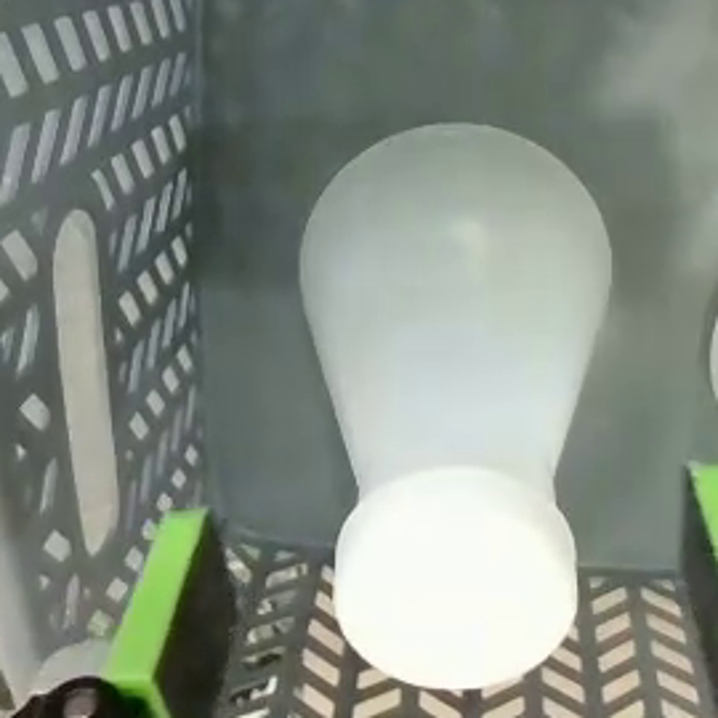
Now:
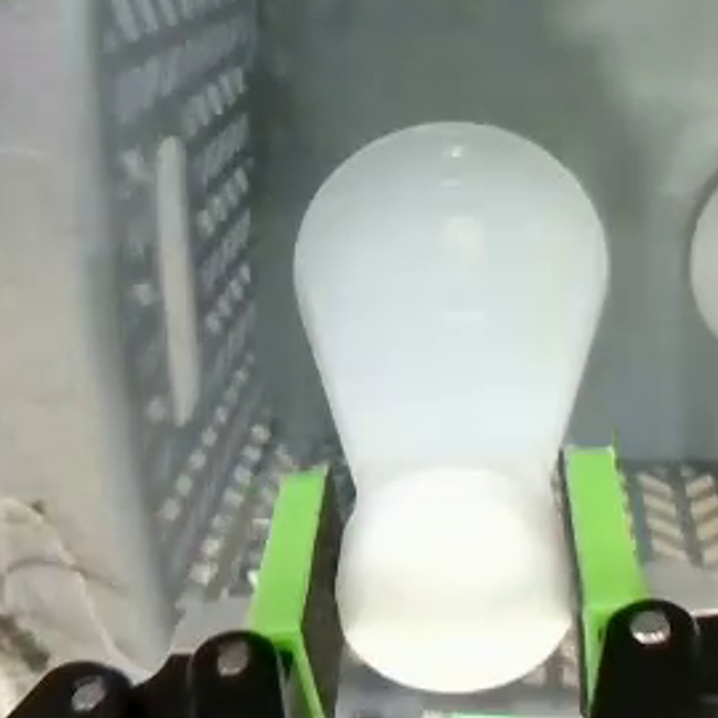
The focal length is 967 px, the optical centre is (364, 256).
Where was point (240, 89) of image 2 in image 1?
[178, 143]
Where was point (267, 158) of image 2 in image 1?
[215, 223]
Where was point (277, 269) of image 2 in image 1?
[227, 351]
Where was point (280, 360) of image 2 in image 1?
[231, 452]
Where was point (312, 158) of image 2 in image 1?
[267, 224]
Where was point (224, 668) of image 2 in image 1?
on the gripper
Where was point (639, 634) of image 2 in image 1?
on the gripper
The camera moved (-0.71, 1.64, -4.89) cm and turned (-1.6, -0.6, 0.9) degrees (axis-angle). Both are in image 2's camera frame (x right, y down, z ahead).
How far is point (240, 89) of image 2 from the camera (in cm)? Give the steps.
Same point in image 1: (178, 143)
Lens distortion: small
With the camera's turn undone = (178, 143) rotated by (1.6, 0.6, -0.9) degrees = (186, 119)
Parallax in x = 186 − 240 = -54 px
Pixels from centre = 186 − 364 = -178 px
Depth = (focal length × move right − pixels from centre × move ahead) ÷ parallax = (967 × (-0.71) − (-178) × (-4.89)) ÷ (-54) = (-686.57 − 870.42) ÷ (-54) = -1556.99 ÷ (-54) = 28.8 cm
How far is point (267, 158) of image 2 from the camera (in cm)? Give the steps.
Same point in image 1: (215, 223)
Lens distortion: small
With the camera's turn undone = (215, 223) rotated by (1.6, 0.6, -0.9) degrees = (224, 198)
Parallax in x = 224 − 267 = -43 px
Pixels from centre = 224 − 364 = -140 px
Depth = (focal length × move right − pixels from centre × move ahead) ÷ parallax = (967 × (-0.71) − (-140) × (-4.89)) ÷ (-43) = (-686.57 − 684.6) ÷ (-43) = -1371.17 ÷ (-43) = 31.9 cm
